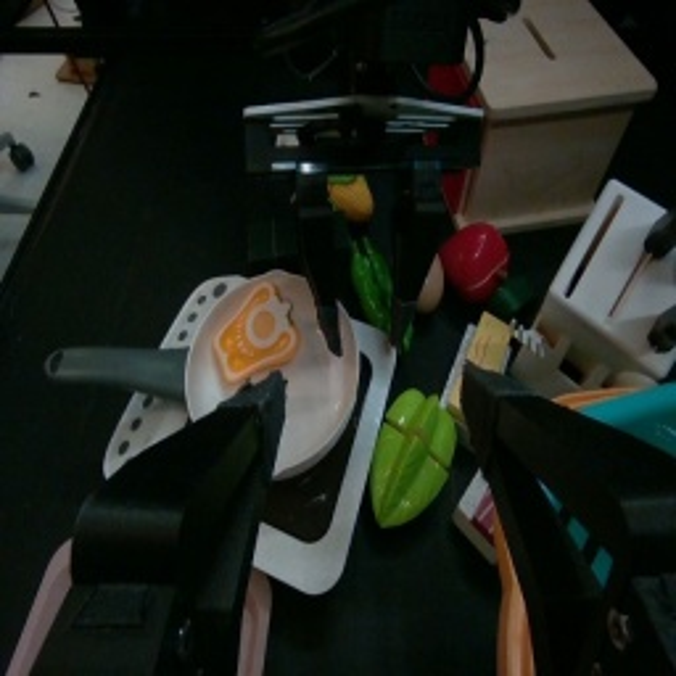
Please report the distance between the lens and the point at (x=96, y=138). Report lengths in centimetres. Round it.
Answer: roughly 49cm
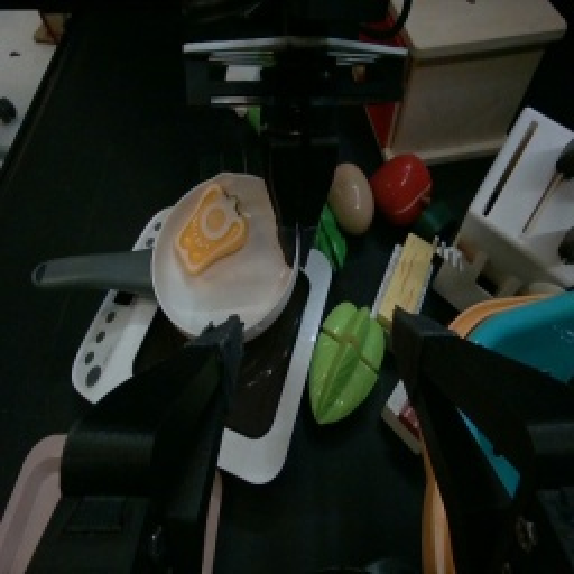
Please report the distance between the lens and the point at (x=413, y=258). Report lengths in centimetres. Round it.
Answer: roughly 31cm
